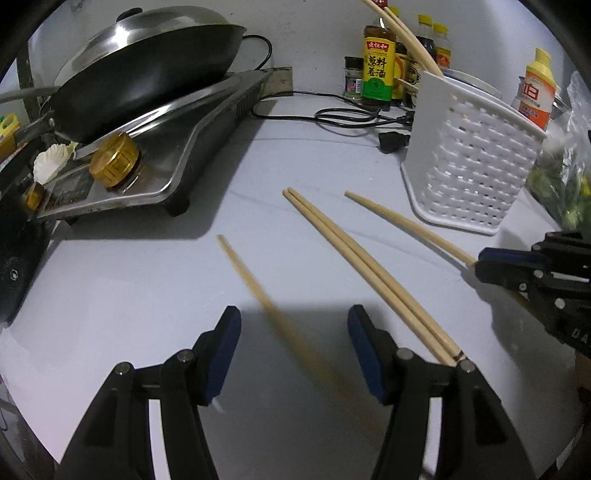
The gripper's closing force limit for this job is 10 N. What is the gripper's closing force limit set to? 10 N
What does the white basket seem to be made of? White plastic
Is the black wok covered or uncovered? The wok is covered with a lid.
the depth at the surface at (239, 324) (mm)? Roughly is fine. Roughly 120 millimetres.
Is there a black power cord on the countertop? Yes, a black cord lies on the countertop.
